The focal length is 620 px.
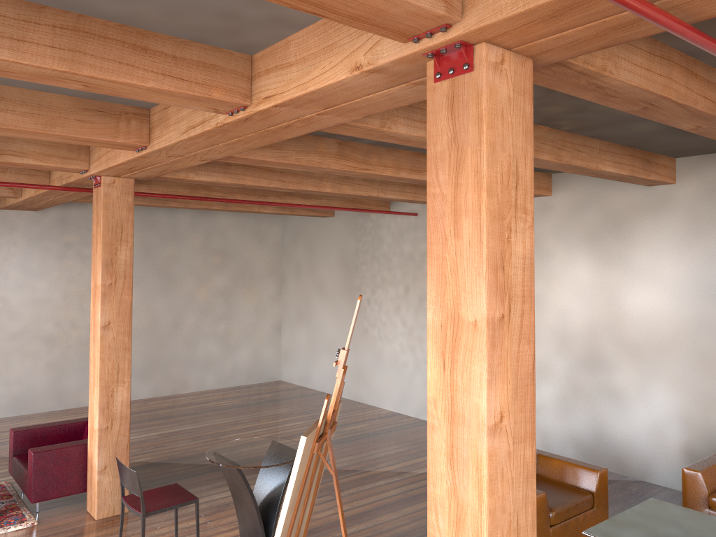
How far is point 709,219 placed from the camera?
6.13 m

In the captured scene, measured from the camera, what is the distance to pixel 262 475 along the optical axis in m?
4.70

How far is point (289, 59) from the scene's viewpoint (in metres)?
3.00

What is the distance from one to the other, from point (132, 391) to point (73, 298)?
6.08ft

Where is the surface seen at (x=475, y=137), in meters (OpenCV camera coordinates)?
(0.42, -0.37, 2.22)

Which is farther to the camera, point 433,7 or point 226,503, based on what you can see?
point 226,503

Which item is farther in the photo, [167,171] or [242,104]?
[167,171]

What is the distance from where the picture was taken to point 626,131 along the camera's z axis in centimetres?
511

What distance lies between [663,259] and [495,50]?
5.09 m

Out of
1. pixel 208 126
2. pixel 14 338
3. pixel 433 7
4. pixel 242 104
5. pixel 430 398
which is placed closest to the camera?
pixel 433 7

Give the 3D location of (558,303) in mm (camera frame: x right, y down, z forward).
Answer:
(2400, 758, 7421)

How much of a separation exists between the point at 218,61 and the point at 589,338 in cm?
556

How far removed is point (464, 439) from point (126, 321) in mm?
4312

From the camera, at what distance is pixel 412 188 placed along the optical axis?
26.5 ft

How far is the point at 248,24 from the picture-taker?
112 inches

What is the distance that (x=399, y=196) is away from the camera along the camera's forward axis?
26.0 ft

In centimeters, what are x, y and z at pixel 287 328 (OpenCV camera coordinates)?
(-137, 172, 1204)

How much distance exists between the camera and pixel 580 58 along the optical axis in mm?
2596

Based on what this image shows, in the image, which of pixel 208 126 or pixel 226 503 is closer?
pixel 208 126

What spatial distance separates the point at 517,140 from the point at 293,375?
10144 mm

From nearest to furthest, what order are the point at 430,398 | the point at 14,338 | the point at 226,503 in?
the point at 430,398 < the point at 226,503 < the point at 14,338

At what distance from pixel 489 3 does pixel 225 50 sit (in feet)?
5.27

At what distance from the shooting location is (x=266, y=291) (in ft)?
39.5
